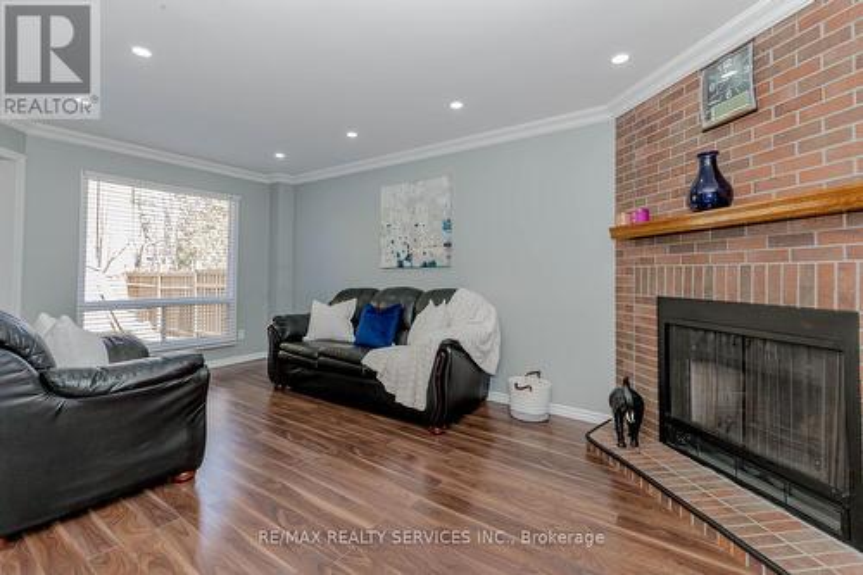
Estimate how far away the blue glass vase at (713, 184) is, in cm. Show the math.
Edges: (710, 150), (710, 210)
Actual size ≈ 32.0 cm
Size in pixels = 210 - 150 = 60 px
Focal length ≈ 410 px
Depth = focal length × actual size / size in pixels = 410 × 32.0 / 60 = 218.7 cm
